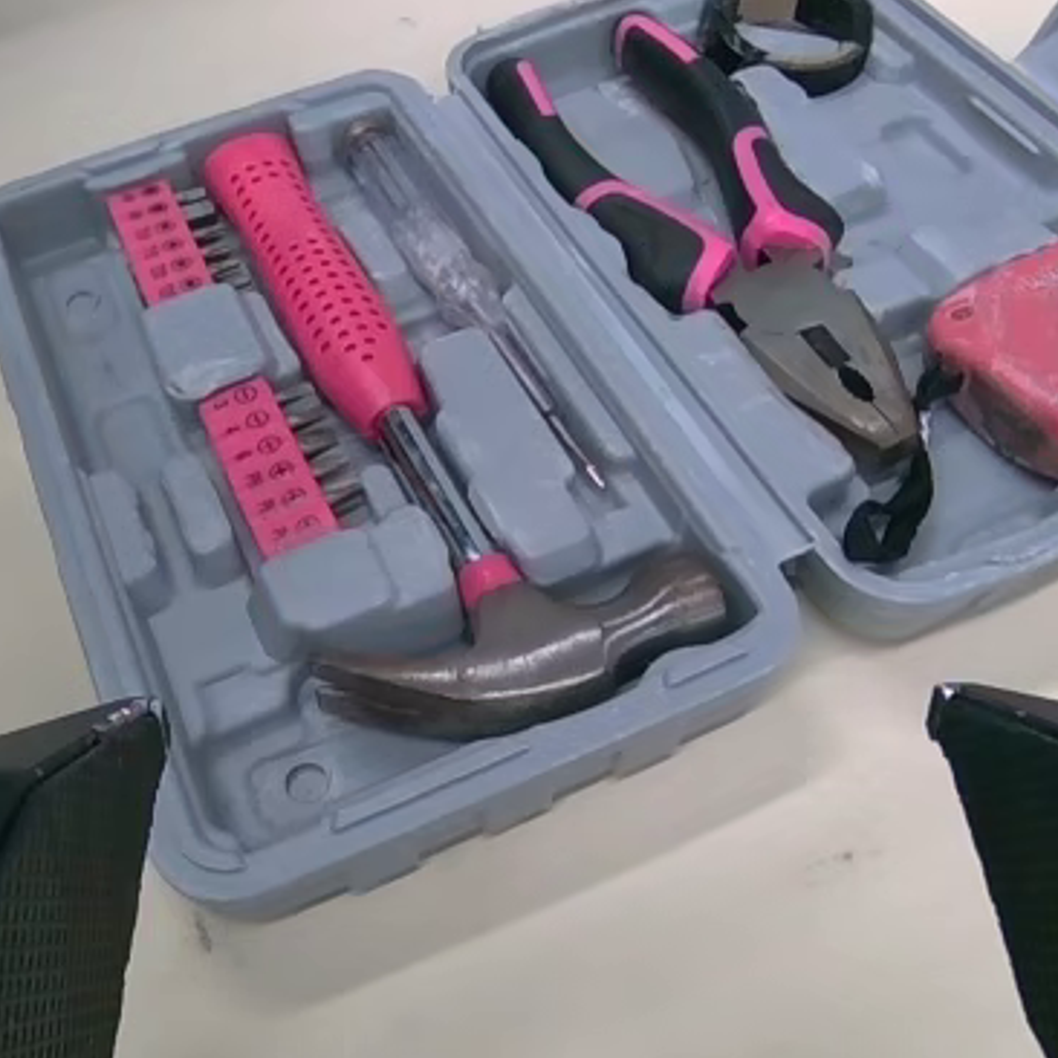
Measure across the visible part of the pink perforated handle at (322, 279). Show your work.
True size ≈ 2.2 cm
Edges: (275, 306), (356, 261)
Apparent size = √((356 - 275)² + (306 - 261)²) = 93 px
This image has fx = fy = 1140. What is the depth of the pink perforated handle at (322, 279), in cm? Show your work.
Depth = focal length · true size / apparent size = 1140 · 2.2 / 93 = 27.0 cm
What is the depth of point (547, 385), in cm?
24.4
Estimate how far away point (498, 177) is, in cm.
27.5
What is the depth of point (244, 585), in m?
0.224
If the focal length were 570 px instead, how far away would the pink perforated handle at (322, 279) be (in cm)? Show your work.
Depth = focal length · true size / apparent size = 570 · 2.2 / 93 = 13.5 cm
